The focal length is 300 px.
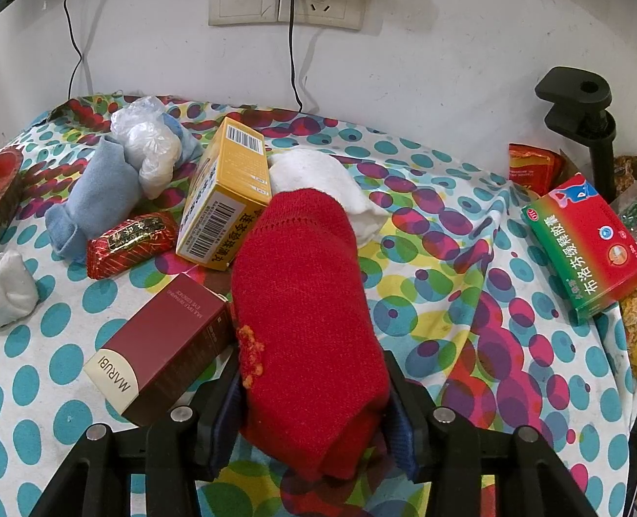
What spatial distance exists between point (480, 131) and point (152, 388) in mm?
357

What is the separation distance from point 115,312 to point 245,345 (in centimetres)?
9.5

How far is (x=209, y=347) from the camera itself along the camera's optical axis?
4.52 inches

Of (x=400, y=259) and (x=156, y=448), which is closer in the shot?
(x=156, y=448)

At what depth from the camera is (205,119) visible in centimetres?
30.8

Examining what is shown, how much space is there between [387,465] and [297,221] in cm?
9.5

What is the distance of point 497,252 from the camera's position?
7.86 inches

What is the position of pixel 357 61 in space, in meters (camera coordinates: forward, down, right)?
(0.263, -0.207, 0.041)

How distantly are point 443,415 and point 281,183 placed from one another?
0.128 m

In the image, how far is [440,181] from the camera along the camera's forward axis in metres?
0.252

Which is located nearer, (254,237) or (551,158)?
(254,237)

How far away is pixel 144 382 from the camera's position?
0.282 ft

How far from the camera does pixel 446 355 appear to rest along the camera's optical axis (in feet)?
0.392

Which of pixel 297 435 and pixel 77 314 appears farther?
pixel 77 314

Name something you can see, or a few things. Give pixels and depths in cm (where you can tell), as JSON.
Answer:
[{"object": "maroon MARUBI box", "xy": [157, 354], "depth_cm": 9.4}, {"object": "red foil packet", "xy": [131, 241], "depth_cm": 14.8}, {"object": "yellow box", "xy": [223, 192], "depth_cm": 12.5}, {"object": "black clamp stand", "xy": [592, 114]}, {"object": "blue sock", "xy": [89, 198], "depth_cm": 14.4}, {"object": "white sock", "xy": [4, 290]}]

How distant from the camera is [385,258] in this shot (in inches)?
7.07

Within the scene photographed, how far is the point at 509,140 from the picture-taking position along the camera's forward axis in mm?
270

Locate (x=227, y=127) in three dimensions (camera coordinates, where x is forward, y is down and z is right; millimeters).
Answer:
(165, -81, -55)
